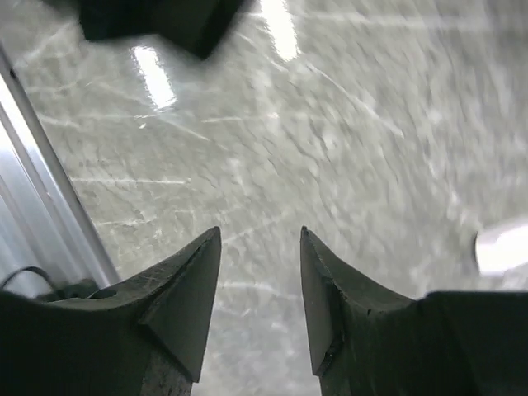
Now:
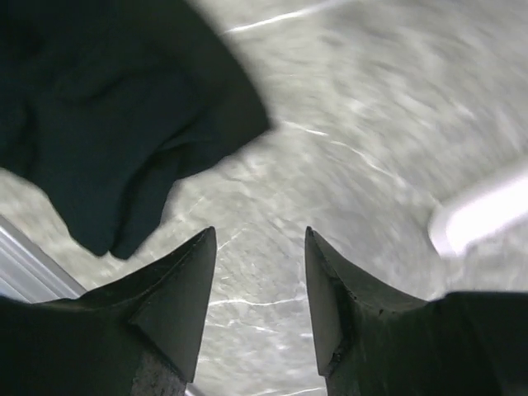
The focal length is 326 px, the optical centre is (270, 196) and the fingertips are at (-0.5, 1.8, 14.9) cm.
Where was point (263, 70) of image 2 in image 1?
[367, 59]
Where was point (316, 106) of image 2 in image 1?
[401, 106]
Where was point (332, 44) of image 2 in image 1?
[430, 56]
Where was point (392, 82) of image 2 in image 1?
[470, 105]
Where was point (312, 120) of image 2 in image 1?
[394, 116]
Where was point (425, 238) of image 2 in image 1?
[463, 258]
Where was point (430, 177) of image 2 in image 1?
[480, 200]
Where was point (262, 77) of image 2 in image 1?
[364, 65]
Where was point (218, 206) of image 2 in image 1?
[280, 178]
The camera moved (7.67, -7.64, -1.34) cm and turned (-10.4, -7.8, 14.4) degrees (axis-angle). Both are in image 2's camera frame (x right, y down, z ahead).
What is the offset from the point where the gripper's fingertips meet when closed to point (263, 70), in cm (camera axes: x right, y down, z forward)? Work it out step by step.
Match in image 1: (367, 59)
Lens distortion: small
Corrected for the turn = (367, 59) rotated by (10.4, 7.8, -14.4) degrees = (379, -56)
Parallax in y = -56 − 70 = -126 px
Pixels from centre = -56 − 196 = -252 px
Depth = (focal length × move down − pixels from centre × move ahead) / parallax = (326 × (-7.64) − (-252) × (-1.34)) / (-126) = (-2490.64 − 337.68) / (-126) = -2828.32 / (-126) = 22.4 cm
Right of the camera = (x − centre x) × depth / focal length = (263 − 270) × 22.4 / 326 = -0.5 cm
Down from the camera = (y − centre y) × depth / focal length = (70 − 196) × 22.4 / 326 = -8.7 cm
Offset = (right, down, depth) − fingertips = (-0.5, -8.7, 22.4) − (-0.5, 1.8, 14.9) = (0.0, -10.5, 7.5) cm
Is that point where the fingertips would close? no
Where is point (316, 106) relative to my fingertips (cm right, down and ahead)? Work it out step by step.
Match in image 1: (401, 106)
Lens distortion: small
Corrected for the turn = (401, 106) rotated by (10.4, 7.8, -14.4) degrees = (430, -12)
Parallax in y = -12 − 106 = -118 px
Pixels from centre = -12 − 196 = -208 px
Depth = (focal length × move down − pixels from centre × move ahead) / parallax = (326 × (-7.64) − (-208) × (-1.34)) / (-118) = (-2490.64 − 278.72) / (-118) = -2769.36 / (-118) = 23.5 cm
Right of the camera = (x − centre x) × depth / focal length = (316 − 270) × 23.5 / 326 = 3.3 cm
Down from the camera = (y − centre y) × depth / focal length = (106 − 196) × 23.5 / 326 = -6.5 cm
Offset = (right, down, depth) − fingertips = (3.3, -6.5, 23.5) − (-0.5, 1.8, 14.9) = (3.8, -8.3, 8.6) cm
Is that point where the fingertips would close? no
